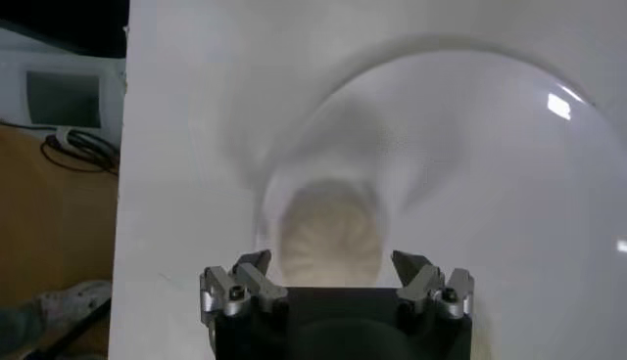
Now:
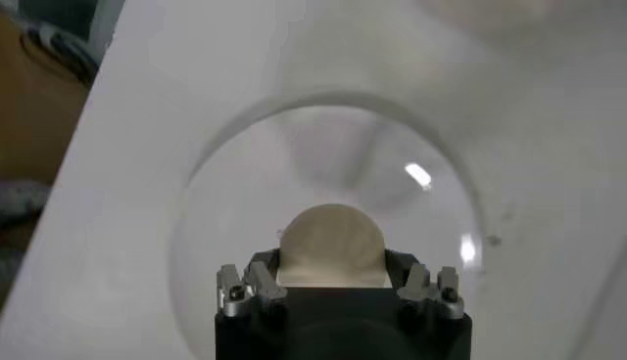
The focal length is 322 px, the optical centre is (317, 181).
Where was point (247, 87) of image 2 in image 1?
[290, 77]
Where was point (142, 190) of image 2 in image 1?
[220, 244]
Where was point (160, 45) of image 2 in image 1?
[178, 74]
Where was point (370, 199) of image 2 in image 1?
[489, 145]
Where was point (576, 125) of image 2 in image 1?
out of view
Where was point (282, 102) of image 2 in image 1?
[337, 76]
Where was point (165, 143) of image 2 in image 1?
[225, 180]
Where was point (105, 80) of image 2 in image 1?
[135, 138]
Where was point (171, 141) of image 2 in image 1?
[231, 175]
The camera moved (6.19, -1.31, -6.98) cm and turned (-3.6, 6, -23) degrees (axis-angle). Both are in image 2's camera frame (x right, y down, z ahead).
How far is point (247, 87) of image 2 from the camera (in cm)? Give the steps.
Same point in image 1: (290, 77)
Lens distortion: small
Without the rotation = (290, 77) rotated by (3.6, -6, 23) degrees = (304, 45)
Shift in x = 304 − 247 = 57 px
Pixels from centre = 304 − 317 = -13 px
Depth = (focal length × move right − pixels from centre × move ahead) ÷ shift = (322 × 6.19 − (-13) × (-6.98)) ÷ 57 = (1993.18 − 90.74) ÷ 57 = 1902.44 ÷ 57 = 33.4 cm
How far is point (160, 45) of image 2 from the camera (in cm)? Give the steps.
Same point in image 1: (178, 74)
Lens distortion: small
Without the rotation = (178, 74) rotated by (3.6, -6, 23) degrees = (195, -11)
Shift in y = -11 − 45 = -56 px
Pixels from centre = -11 − 181 = -192 px
Depth = (focal length × move down − pixels from centre × move ahead) ÷ shift = (322 × (-1.31) − (-192) × (-6.98)) ÷ (-56) = (-421.82 − 1340.16) ÷ (-56) = -1761.98 ÷ (-56) = 31.5 cm
